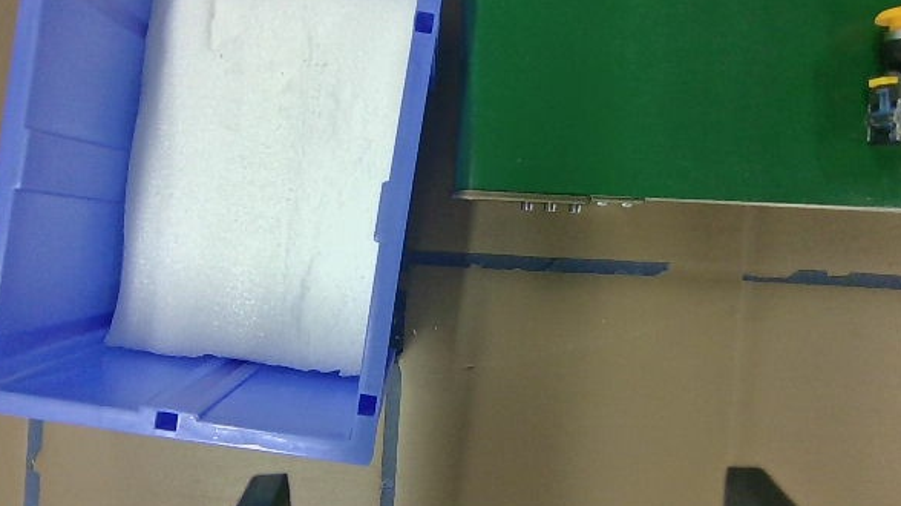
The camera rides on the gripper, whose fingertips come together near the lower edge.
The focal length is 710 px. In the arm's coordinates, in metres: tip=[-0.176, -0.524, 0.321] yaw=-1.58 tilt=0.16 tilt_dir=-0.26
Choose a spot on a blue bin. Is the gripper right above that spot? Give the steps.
Blue bin: at (39, 361)
Going straight down, the gripper lands at: (451, 337)
Gap right in the image ≈ -0.227 m
Gap up in the image ≈ 0.003 m
Image right, in the arm's axes = (cos(yaw), sin(yaw)) = (cos(-1.58), sin(-1.58)) = (-0.009, -1.000)
Image up, in the arm's axes = (-sin(yaw), cos(yaw)) = (1.000, -0.009)
Move = gap right × image right + gap up × image up = -0.227 × (-0.009, -1.000) + 0.003 × (1.000, -0.009) = (0.005, 0.227) m
Goal = tip + move = (-0.176, -0.524) + (0.005, 0.227) = (-0.171, -0.297) m
Distance to move = √(0.005² + 0.227²) = 0.227 m
Lined up (within 0.02 m)? 0.227 ≥ 0.02, so no
